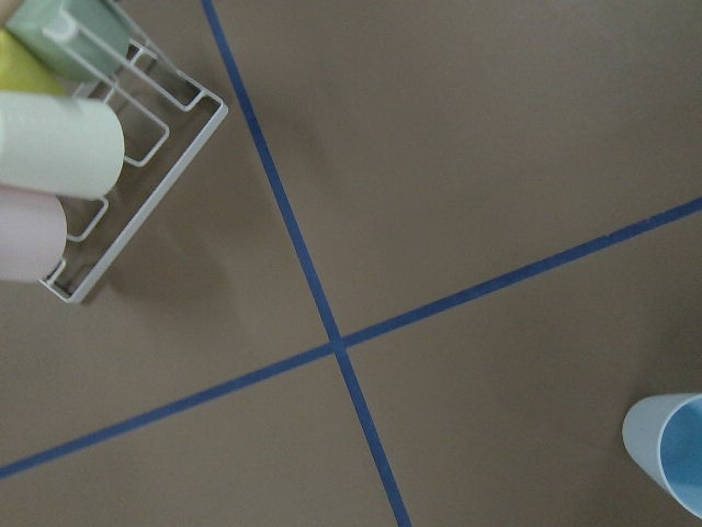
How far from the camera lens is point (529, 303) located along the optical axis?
15.79 inches

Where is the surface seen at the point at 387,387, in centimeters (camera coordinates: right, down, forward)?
(2.9, 9.6, 40.5)

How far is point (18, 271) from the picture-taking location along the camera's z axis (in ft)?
1.118

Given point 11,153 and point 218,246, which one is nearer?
point 11,153

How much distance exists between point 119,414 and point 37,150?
226 millimetres

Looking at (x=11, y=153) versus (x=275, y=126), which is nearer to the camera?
(x=11, y=153)

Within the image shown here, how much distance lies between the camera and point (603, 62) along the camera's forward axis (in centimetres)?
41.9

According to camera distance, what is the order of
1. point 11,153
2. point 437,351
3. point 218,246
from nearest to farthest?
point 11,153 → point 437,351 → point 218,246

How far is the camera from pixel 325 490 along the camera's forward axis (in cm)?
40.0

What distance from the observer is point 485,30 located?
1.424ft

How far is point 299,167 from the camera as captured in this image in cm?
43.6

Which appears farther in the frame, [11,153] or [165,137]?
[165,137]

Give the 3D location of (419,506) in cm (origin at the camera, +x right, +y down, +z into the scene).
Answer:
(5.2, 18.4, 39.1)

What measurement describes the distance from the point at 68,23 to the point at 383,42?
0.244 m

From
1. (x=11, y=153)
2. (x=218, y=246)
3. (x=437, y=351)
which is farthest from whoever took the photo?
(x=218, y=246)

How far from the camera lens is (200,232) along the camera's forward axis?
438 mm

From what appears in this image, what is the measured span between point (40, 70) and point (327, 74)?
218 millimetres

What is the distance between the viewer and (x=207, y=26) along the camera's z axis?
46.1 centimetres

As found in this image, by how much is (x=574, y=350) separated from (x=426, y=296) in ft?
0.393

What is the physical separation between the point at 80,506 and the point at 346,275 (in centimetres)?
29.1

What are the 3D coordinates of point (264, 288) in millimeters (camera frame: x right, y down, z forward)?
(-72, 18, 426)

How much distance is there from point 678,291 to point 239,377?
0.351 metres

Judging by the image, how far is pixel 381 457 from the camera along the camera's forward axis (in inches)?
15.68
